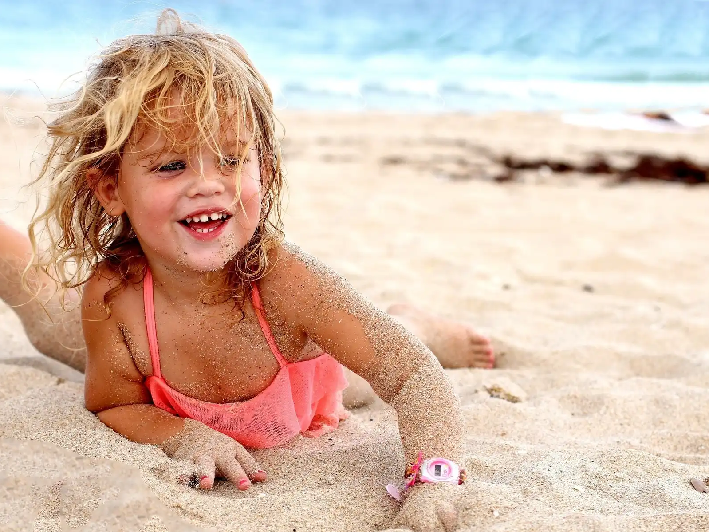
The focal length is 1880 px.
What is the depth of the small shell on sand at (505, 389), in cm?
189.6
